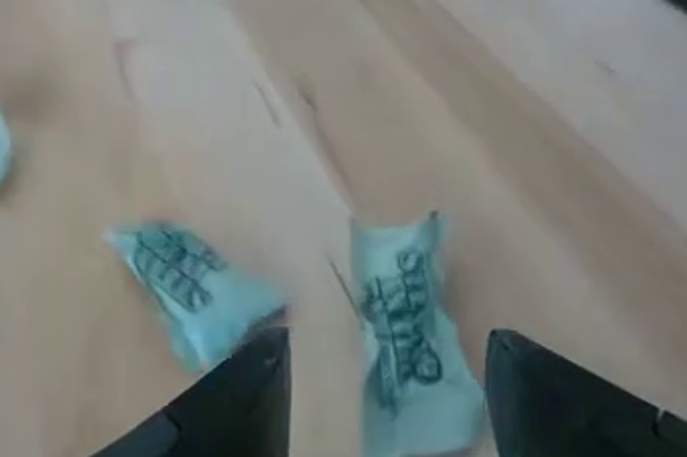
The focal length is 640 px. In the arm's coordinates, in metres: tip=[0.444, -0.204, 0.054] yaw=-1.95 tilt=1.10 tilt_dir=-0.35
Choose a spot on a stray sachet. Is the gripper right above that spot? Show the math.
Stray sachet: pixel (420, 388)
Going straight down, the gripper lands at: (391, 445)
Error right in the image ≈ 0.007 m
Error up in the image ≈ 0.012 m
Image right, in the arm's axes = (cos(yaw), sin(yaw)) = (cos(-1.95), sin(-1.95)) = (-0.370, -0.929)
Image up, in the arm's axes = (-sin(yaw), cos(yaw)) = (0.929, -0.370)
Move = error right × image right + error up × image up = 0.007 × (-0.370, -0.929) + 0.012 × (0.929, -0.370) = (0.009, -0.011) m
New position = tip + move = (0.444, -0.204) + (0.009, -0.011) = (0.453, -0.215) m
Length of the move = √(0.009² + (-0.011)²) = 0.014 m
Lined up (within 0.02 m)? 0.014 < 0.02, so yes
